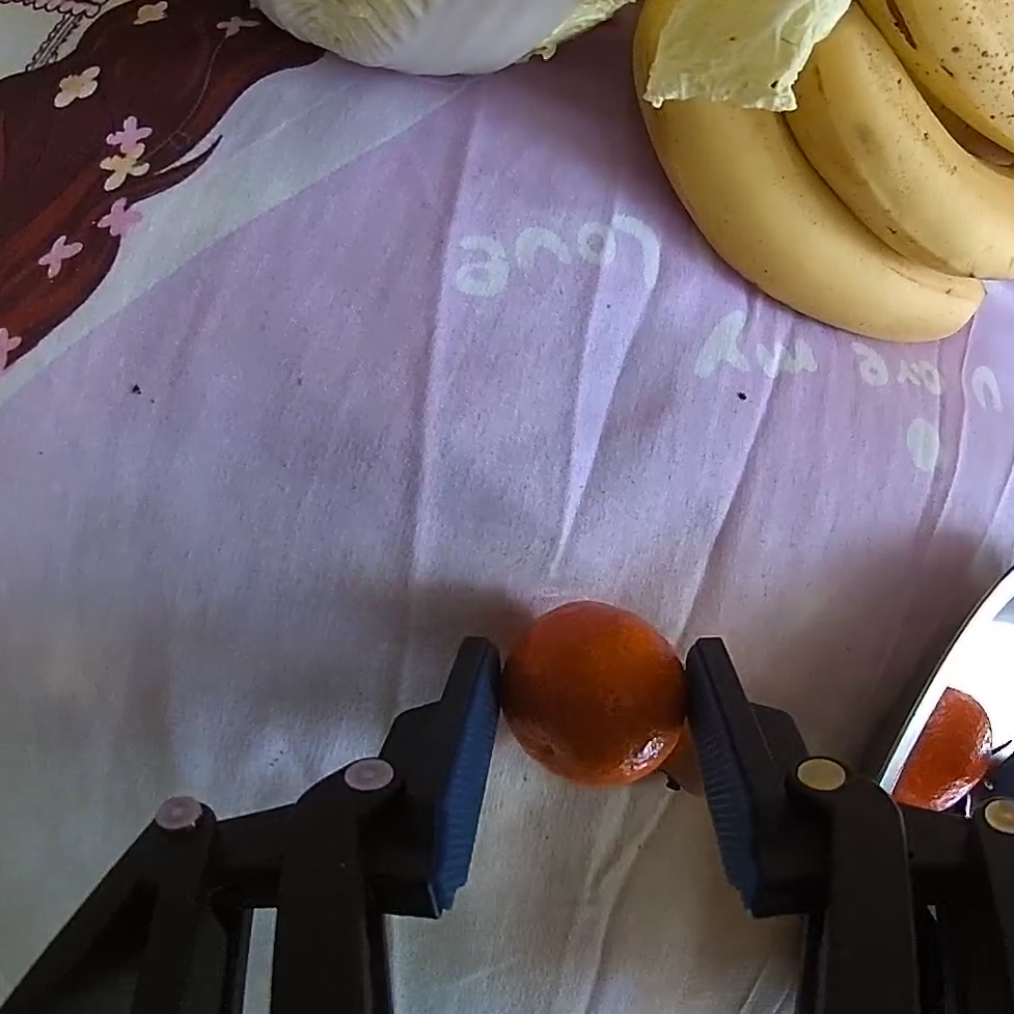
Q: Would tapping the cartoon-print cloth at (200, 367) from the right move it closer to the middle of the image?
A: no
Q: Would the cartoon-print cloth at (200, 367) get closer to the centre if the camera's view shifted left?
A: yes
